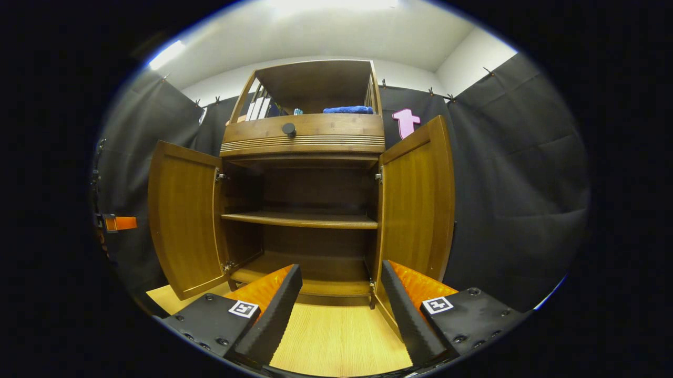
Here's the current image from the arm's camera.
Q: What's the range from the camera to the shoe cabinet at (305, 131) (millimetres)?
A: 144 millimetres
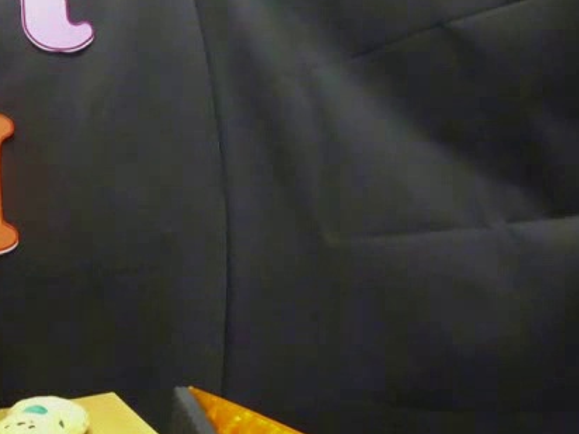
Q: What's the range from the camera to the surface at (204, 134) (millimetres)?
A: 674 millimetres
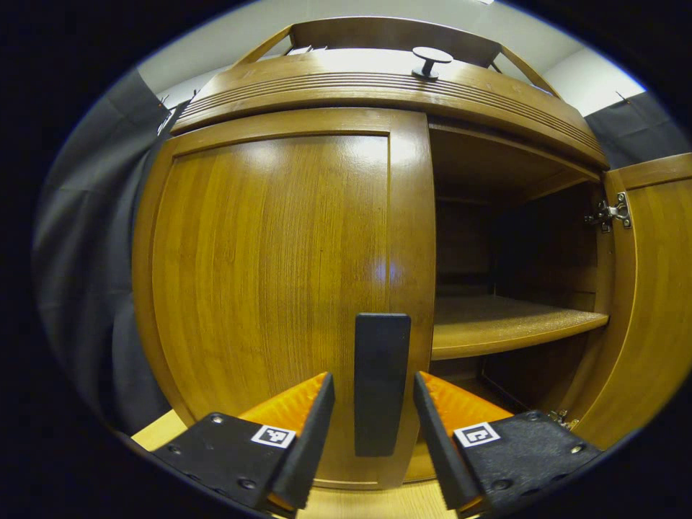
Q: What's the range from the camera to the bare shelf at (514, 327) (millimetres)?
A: 190 millimetres
